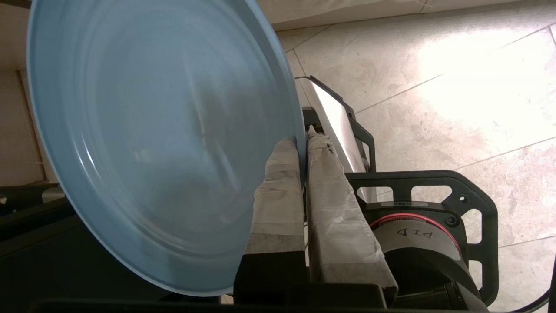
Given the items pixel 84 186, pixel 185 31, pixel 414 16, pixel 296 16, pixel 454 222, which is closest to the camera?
pixel 185 31

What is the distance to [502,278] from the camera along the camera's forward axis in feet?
3.50

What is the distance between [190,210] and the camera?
0.21 meters

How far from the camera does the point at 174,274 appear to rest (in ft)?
0.66

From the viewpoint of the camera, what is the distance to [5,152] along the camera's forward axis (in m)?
1.62

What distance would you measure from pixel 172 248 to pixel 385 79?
3.253 feet

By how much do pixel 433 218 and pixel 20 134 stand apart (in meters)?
2.22

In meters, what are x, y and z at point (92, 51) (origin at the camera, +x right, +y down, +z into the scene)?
(-0.125, -0.070, 0.184)

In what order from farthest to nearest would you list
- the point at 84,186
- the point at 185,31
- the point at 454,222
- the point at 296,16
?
the point at 296,16 > the point at 454,222 > the point at 84,186 > the point at 185,31

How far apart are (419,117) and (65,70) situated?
3.452 feet

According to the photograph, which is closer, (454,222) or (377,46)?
(454,222)

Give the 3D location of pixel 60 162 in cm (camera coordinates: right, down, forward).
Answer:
(-15.6, 0.4, 19.6)

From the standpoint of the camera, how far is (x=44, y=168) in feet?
5.73

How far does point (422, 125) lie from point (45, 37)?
1074mm

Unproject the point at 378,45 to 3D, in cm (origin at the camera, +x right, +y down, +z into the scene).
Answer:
(34.6, -39.7, 99.5)

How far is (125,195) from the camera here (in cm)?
21.5

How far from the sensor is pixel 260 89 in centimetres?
16.1

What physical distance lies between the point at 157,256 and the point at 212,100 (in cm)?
12.5

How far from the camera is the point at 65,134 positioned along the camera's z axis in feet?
0.65

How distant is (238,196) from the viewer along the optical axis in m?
0.20

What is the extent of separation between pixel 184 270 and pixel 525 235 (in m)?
1.26

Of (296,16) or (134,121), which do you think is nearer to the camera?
(134,121)

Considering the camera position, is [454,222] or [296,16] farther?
[296,16]
